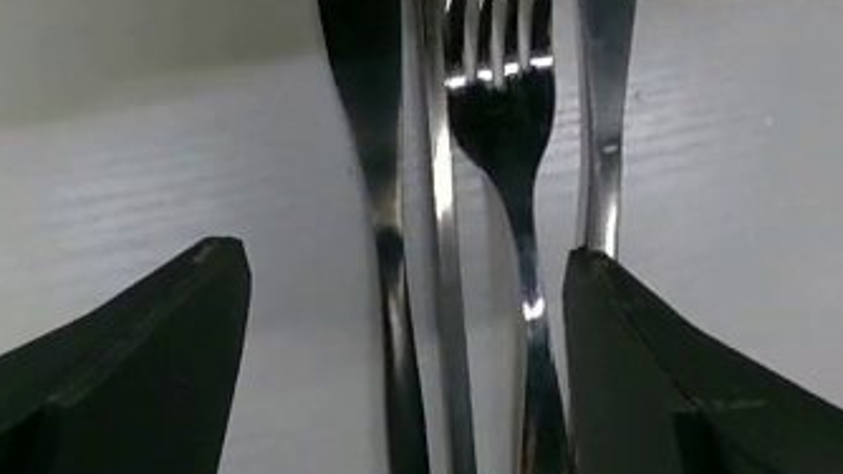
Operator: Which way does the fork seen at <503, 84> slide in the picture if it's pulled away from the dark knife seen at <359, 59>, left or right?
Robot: right
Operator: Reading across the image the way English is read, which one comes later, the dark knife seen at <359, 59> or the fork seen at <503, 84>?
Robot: the fork
